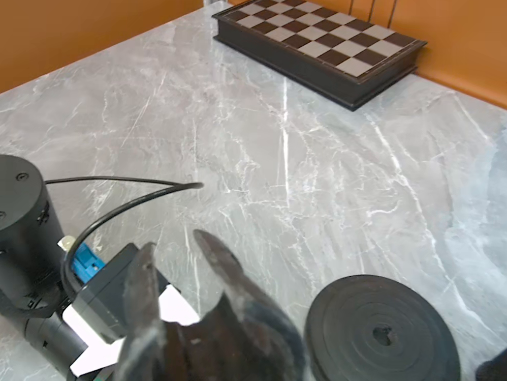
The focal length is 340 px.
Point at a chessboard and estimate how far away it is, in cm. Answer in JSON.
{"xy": [341, 54], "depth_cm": 49.3}
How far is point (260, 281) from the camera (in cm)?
32.0
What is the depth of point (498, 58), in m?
0.459
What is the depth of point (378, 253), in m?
0.329
